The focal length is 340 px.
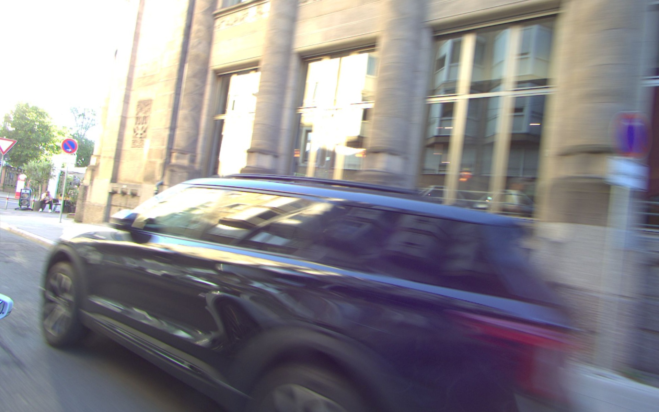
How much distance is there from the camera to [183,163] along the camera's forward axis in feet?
33.1

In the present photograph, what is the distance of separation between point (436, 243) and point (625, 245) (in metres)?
4.42

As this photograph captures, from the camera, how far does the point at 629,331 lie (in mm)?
4252

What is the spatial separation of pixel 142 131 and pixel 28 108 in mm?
36772

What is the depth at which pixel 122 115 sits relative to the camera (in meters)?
11.8

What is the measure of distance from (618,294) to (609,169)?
1606 millimetres

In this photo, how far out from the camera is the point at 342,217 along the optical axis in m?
1.93

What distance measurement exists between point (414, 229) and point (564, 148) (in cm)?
485

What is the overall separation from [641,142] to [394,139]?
354cm

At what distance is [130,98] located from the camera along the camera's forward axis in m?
12.0

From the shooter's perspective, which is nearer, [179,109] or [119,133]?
[179,109]

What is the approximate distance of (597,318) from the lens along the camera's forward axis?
4.56 meters

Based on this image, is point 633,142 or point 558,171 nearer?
point 633,142

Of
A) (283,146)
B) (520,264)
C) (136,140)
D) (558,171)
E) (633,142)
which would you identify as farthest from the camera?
(136,140)

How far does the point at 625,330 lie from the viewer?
425cm

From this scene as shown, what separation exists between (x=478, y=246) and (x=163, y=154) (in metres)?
10.5

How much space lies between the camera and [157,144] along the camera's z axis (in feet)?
34.1

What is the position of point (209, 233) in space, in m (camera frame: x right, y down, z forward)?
(-0.85, 0.12, 2.37)

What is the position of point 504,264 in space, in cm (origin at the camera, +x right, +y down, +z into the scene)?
(80, 22, 156)

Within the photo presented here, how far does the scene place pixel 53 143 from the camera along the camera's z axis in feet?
119

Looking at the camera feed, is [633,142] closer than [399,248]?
No

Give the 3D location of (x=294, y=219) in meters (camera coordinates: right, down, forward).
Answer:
(-0.23, 0.03, 2.15)

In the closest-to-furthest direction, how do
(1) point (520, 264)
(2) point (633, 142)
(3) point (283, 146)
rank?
1. (1) point (520, 264)
2. (2) point (633, 142)
3. (3) point (283, 146)
